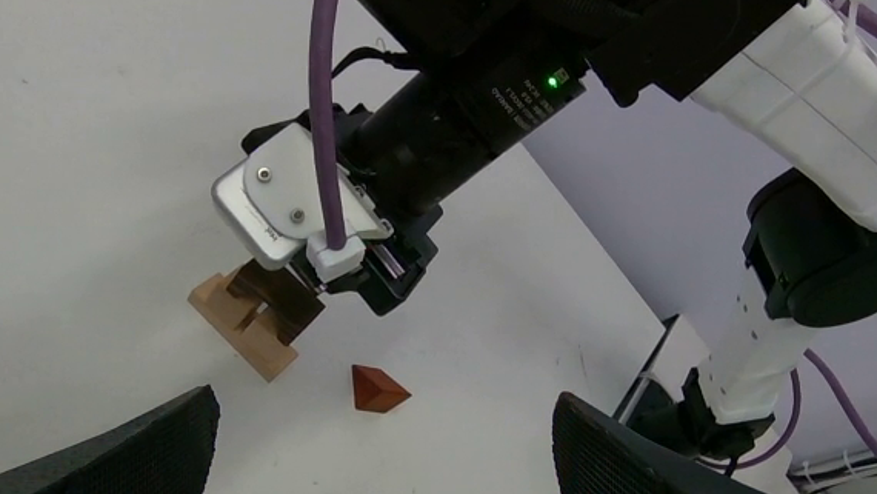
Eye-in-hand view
1. open gripper how much for the reddish-brown block at 380,394?
Roughly 47 millimeters.
2. What's the range from the camera to the reddish-brown block at 380,394?
Roughly 484 millimeters.
